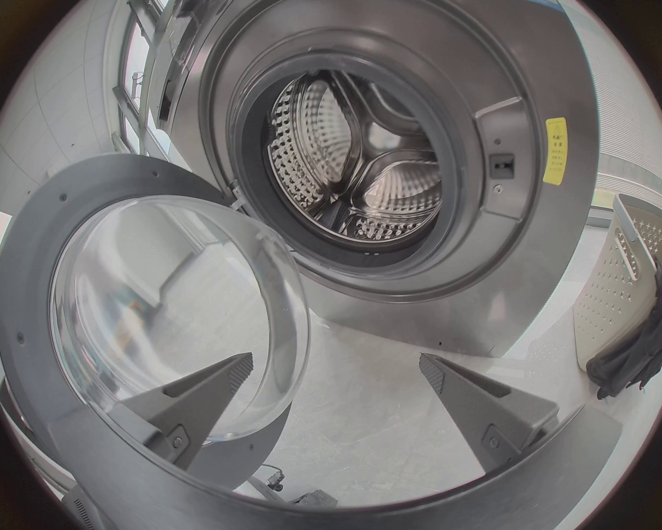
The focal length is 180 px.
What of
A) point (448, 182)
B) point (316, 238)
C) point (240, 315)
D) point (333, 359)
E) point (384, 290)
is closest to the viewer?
point (448, 182)

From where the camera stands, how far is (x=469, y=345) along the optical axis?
0.299 m

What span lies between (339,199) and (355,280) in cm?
33.2

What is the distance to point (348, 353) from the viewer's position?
0.529 meters

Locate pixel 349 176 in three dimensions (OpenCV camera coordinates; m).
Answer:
(0.053, -0.257, 0.489)

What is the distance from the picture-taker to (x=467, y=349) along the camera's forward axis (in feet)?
1.037

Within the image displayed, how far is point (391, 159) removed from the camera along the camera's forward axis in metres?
0.385

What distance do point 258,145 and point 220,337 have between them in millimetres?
1017

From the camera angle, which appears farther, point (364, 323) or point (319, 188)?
point (319, 188)

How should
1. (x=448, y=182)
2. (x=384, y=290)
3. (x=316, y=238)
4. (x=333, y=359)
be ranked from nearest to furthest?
(x=448, y=182) → (x=384, y=290) → (x=316, y=238) → (x=333, y=359)

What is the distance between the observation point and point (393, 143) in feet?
1.143

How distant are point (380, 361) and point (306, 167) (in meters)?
0.624

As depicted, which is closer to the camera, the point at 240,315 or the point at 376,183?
the point at 376,183

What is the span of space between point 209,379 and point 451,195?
0.692 ft

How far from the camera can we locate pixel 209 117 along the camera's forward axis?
169 mm

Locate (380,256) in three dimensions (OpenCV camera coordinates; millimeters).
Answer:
(86, -15, 304)

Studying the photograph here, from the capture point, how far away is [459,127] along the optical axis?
0.093 metres

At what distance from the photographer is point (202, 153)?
9.26 inches

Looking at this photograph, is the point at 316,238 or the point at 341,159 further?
the point at 341,159

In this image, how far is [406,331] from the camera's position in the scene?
372 mm

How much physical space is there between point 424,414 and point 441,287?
342 millimetres

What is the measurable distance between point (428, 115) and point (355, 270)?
246 mm

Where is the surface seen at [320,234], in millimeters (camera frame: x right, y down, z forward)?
(-21, -64, 369)
